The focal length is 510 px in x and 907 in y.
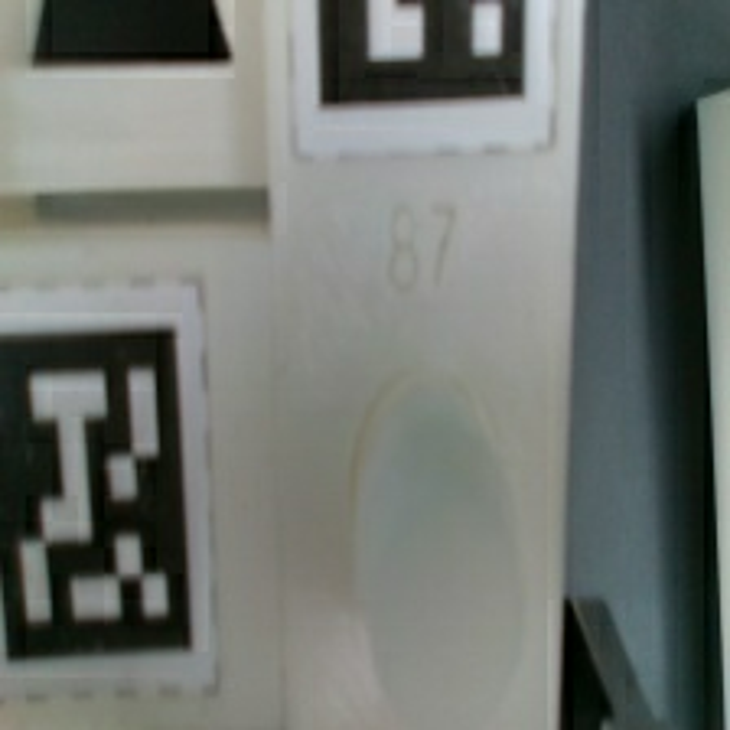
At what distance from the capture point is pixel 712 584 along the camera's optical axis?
0.165m

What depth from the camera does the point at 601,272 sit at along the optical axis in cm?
15.4

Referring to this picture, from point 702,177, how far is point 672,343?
28 mm

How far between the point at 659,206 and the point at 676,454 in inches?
1.72

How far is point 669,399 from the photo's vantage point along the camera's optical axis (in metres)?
0.158

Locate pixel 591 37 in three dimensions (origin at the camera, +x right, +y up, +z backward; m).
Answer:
(0.063, 0.051, -0.146)

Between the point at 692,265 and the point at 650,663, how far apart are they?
0.073 m

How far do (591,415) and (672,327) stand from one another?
0.092 ft

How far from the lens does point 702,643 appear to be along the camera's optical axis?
16.7 centimetres

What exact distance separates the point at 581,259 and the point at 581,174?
1.4 cm

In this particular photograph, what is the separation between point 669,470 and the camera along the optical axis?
0.161 meters

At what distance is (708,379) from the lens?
0.158m

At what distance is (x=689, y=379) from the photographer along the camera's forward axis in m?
0.158

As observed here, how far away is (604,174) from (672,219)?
0.074 ft

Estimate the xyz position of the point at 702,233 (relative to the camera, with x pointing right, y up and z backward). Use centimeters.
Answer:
(9.8, 2.1, -15.3)

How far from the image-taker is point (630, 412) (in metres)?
0.158

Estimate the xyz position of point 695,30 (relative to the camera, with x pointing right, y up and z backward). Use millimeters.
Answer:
(93, 53, -147)

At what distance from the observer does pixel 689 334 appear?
156mm
